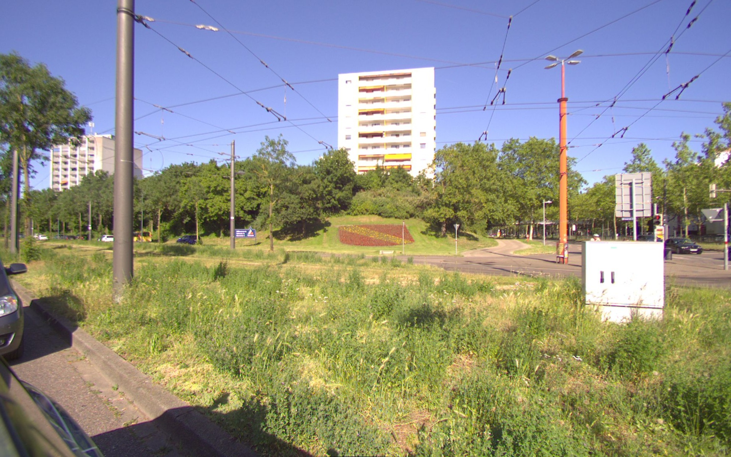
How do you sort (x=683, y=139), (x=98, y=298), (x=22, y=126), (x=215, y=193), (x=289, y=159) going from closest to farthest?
(x=98, y=298), (x=22, y=126), (x=289, y=159), (x=683, y=139), (x=215, y=193)

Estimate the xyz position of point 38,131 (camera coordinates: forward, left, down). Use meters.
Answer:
(14.87, 12.58, -3.64)

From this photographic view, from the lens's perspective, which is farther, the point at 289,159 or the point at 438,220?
the point at 438,220

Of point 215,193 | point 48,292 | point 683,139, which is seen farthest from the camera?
point 215,193

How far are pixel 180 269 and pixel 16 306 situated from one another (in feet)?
24.5

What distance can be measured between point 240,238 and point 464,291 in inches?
1584

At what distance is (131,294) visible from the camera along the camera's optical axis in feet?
21.9

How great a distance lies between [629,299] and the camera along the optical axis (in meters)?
6.41

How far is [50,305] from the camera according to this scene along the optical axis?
740 cm

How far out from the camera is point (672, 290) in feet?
20.5

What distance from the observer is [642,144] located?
2122 inches

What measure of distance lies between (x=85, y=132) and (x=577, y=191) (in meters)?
75.5

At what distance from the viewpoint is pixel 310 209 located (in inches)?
1811

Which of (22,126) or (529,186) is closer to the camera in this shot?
(22,126)

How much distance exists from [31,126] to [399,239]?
35.0 meters

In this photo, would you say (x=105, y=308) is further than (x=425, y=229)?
No

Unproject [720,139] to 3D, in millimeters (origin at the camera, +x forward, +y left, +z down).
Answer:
(36535, -34672, -8165)

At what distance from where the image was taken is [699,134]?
37.4 meters

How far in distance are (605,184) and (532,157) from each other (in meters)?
12.7

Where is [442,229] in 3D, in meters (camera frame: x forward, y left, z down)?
(48.10, -10.45, 0.24)

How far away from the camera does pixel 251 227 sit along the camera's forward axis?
55332mm

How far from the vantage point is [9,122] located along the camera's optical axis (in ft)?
45.3

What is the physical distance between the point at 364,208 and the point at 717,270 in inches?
1540
